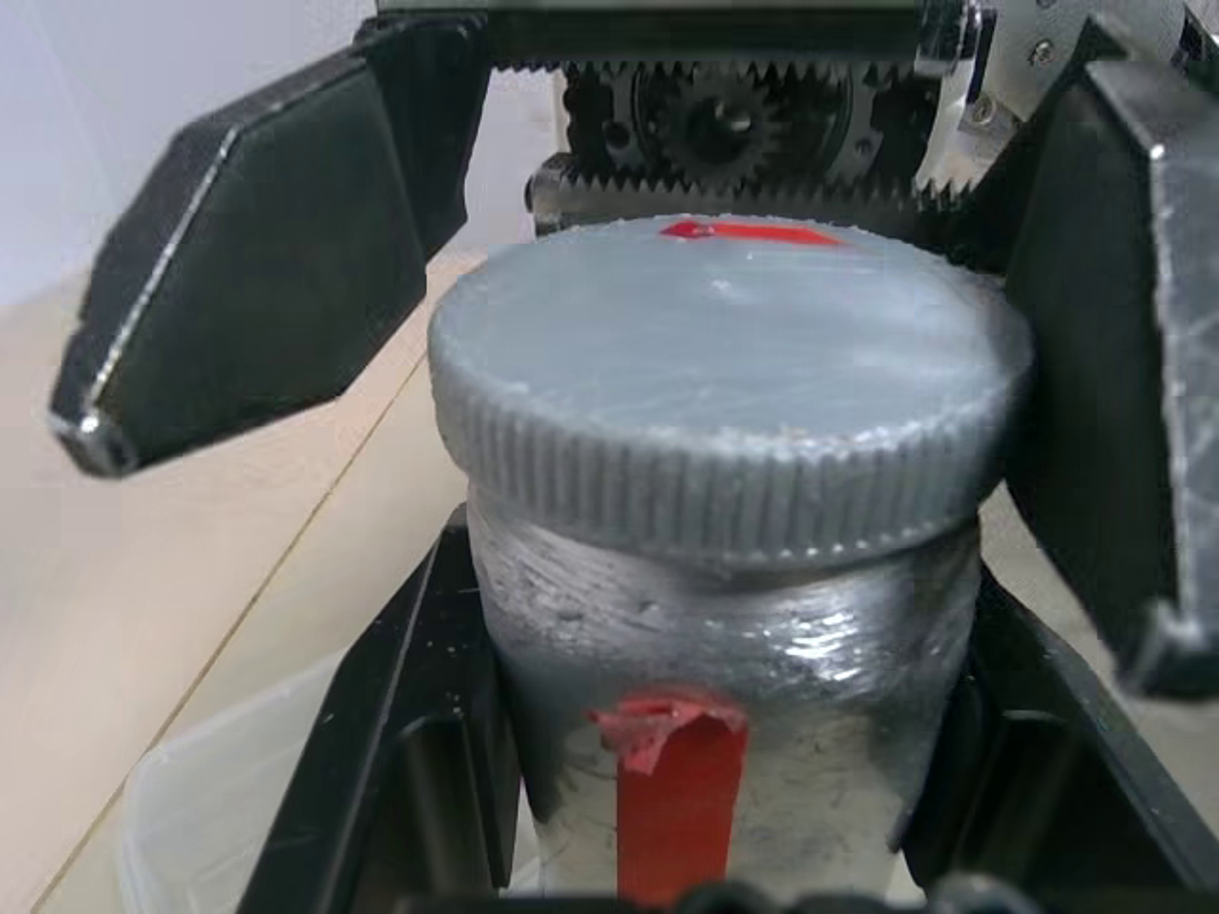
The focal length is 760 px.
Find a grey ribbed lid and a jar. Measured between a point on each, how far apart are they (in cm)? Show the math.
Grey ribbed lid: at (865, 452), depth ≈ 4.8 cm
Jar: at (679, 576), depth ≈ 5.3 cm
Offset across the image ≈ 1.4 cm
Depth offset = 5.3 − 4.8 = 0.5 cm
Total distance = √(offset across the image² + depth offset²) = √(1.4² + 0.5²) = 1.5 cm
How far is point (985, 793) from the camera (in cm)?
6.4
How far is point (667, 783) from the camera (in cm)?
6.1
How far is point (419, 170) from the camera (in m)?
0.090
